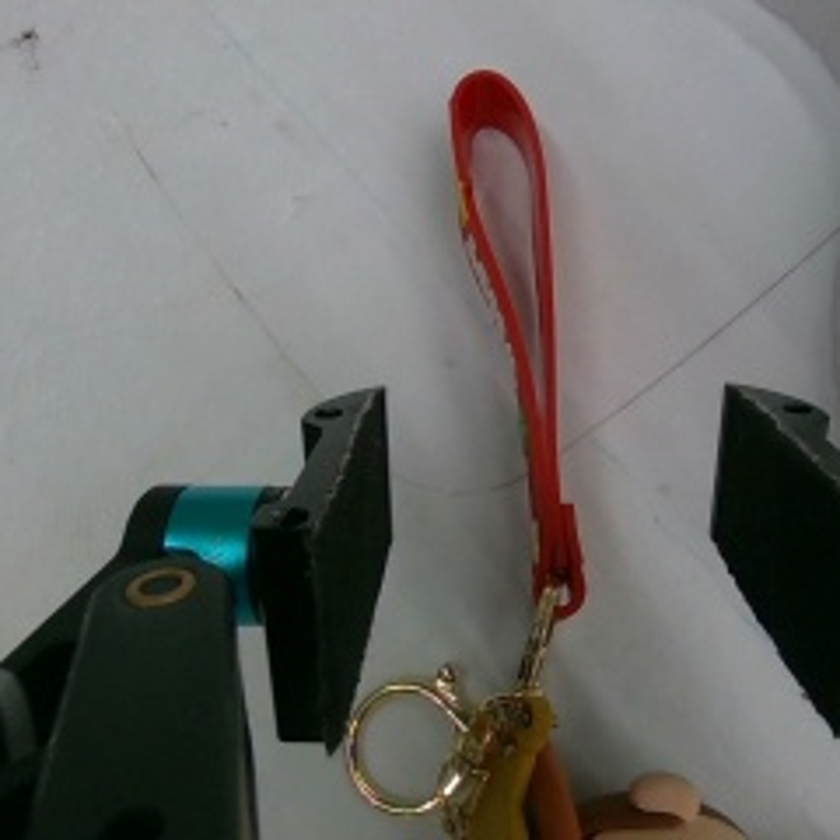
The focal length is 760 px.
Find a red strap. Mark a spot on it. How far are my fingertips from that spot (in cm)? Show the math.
Where the fingertips would meet: at (535, 463), depth ≈ 11.2 cm
Red strap: at (488, 110), depth ≈ 16.3 cm
Forward = object depth − fingertip depth = 16.3 − 11.2 = 5.1 cm
Right of the fingertips ≈ -0.6 cm
Down from the fingertips ≈ -7.3 cm
Total distance = √(forward² + right² + down²) = √(5.1² + (-0.6)² + (-7.3)²) = 8.9 cm
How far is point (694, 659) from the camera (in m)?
0.137
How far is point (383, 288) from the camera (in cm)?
16.2
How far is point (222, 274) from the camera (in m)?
0.166
